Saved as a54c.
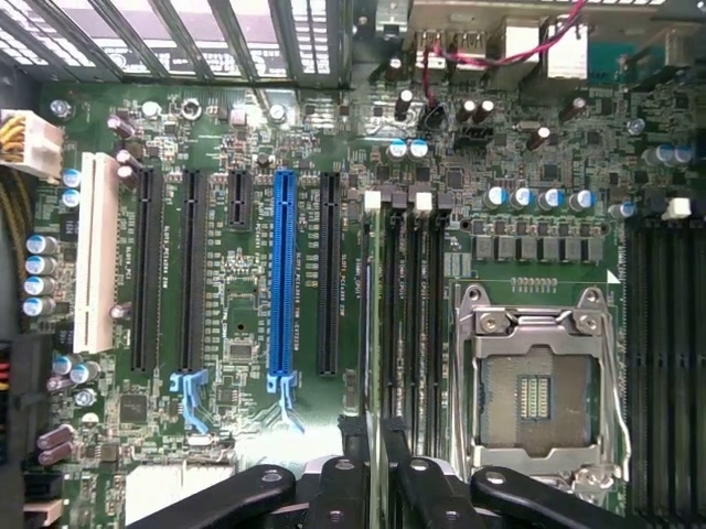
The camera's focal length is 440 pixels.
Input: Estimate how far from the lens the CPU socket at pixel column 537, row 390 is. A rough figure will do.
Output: 20 centimetres
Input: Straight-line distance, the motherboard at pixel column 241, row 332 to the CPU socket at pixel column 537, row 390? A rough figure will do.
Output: 14 centimetres
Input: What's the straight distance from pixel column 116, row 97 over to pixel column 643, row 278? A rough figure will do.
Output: 26 centimetres
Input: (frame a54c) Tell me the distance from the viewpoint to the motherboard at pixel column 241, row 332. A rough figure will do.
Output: 20 centimetres
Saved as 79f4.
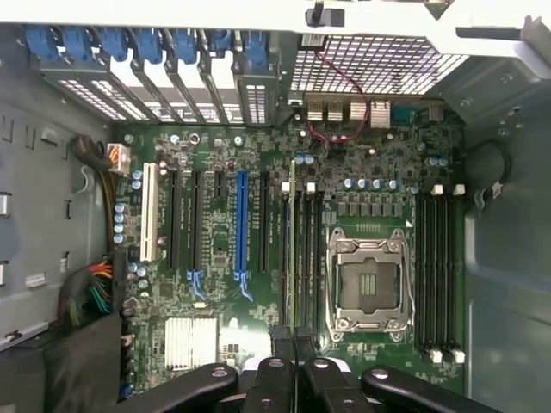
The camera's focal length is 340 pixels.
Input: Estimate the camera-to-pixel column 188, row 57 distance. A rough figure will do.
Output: 20 centimetres
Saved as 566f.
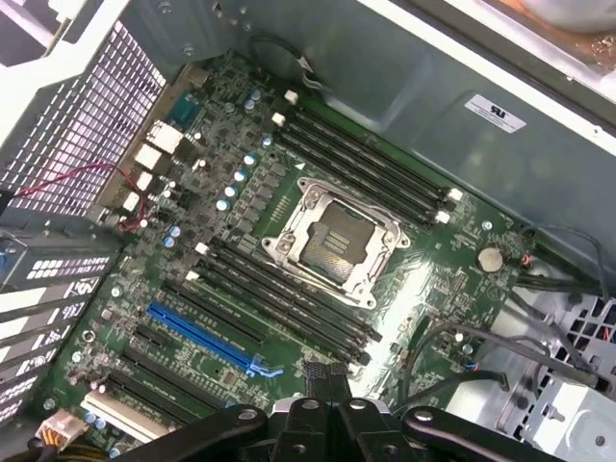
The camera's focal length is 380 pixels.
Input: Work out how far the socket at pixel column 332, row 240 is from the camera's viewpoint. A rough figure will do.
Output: 30 centimetres
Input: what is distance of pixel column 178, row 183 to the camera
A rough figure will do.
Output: 30 centimetres
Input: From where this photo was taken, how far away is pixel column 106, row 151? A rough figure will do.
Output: 25 centimetres
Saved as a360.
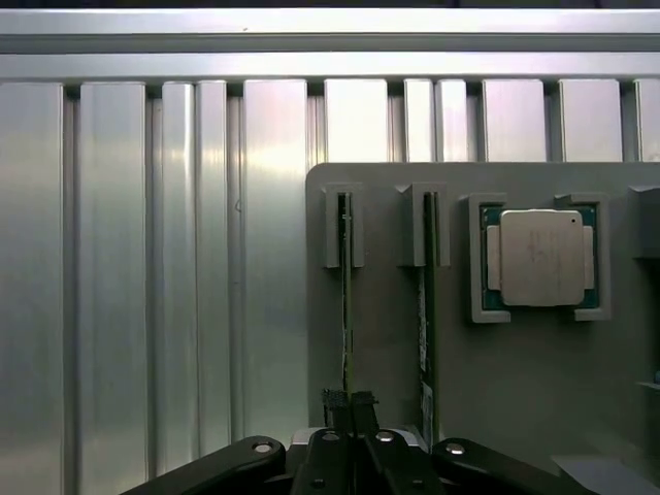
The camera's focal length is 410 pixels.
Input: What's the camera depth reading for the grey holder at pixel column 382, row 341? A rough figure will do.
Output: 19 centimetres
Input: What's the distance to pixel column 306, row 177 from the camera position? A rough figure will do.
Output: 19 centimetres
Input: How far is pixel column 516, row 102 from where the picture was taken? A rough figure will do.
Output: 20 centimetres
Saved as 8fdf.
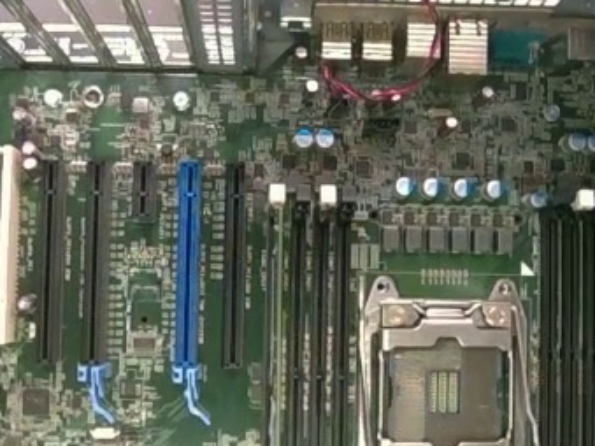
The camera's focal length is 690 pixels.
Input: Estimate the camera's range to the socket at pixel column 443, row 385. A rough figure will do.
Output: 31 centimetres
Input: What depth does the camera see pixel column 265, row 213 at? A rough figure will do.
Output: 32 centimetres
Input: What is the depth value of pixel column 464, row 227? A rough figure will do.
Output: 32 centimetres
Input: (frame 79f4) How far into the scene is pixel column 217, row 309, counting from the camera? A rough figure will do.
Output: 31 centimetres
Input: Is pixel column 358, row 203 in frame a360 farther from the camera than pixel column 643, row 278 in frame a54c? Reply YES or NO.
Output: NO
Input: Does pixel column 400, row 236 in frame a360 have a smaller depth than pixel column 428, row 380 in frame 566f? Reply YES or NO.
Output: YES
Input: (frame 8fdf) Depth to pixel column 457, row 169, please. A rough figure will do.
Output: 32 centimetres
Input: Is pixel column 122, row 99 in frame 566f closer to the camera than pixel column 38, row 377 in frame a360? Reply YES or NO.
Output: NO
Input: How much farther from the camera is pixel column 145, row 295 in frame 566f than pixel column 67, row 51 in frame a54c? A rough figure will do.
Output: 12 centimetres
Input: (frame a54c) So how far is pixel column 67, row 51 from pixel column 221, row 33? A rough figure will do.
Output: 7 centimetres
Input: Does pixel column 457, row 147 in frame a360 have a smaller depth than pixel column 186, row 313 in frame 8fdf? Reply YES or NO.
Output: YES
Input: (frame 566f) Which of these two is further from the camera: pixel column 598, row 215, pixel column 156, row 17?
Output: Pixel column 598, row 215
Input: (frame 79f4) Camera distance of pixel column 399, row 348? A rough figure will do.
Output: 31 centimetres
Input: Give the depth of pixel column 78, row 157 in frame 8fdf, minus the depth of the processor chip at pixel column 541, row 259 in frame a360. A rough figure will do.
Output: 13 centimetres
